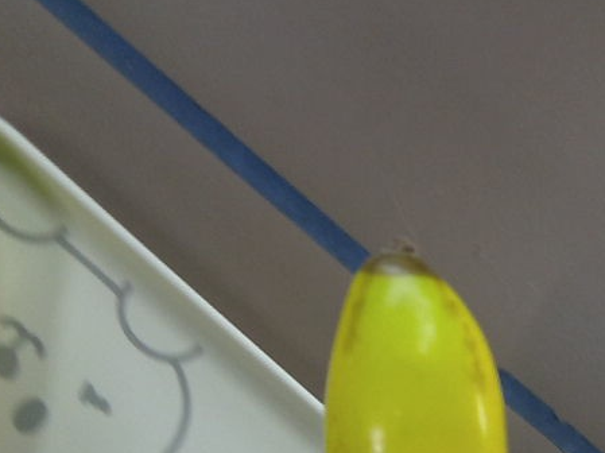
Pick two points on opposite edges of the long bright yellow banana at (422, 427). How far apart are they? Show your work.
Real size ~ 4.0 cm
Opposite edges: (327, 436), (504, 420)
Apparent size = sqrt((504 - 327)**2 + (436 - 420)**2) = 178 px
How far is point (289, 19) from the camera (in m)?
0.227
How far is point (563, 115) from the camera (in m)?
0.250
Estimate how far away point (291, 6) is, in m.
0.228
